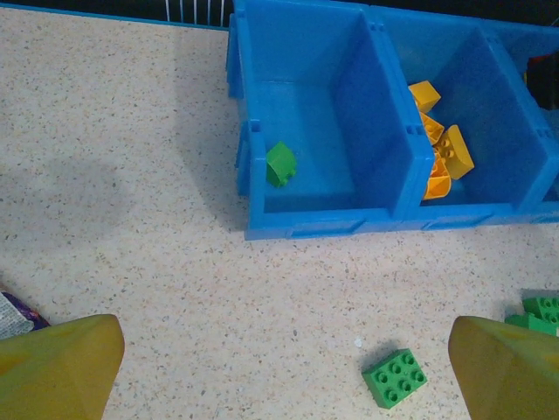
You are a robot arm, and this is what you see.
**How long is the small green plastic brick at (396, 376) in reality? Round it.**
2 inches

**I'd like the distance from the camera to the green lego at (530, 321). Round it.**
13 inches

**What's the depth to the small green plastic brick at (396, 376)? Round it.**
12 inches

